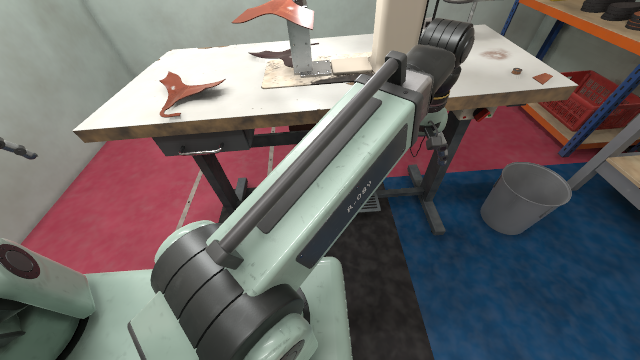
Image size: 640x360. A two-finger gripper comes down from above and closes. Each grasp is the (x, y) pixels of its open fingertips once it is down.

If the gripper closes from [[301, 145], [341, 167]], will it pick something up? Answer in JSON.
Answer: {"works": true}

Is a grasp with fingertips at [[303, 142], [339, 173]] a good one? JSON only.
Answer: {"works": true}

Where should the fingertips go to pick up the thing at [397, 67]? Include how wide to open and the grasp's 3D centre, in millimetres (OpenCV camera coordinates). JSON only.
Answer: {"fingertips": [[308, 138], [343, 165]], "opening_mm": 57, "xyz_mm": [5, -30, 252]}

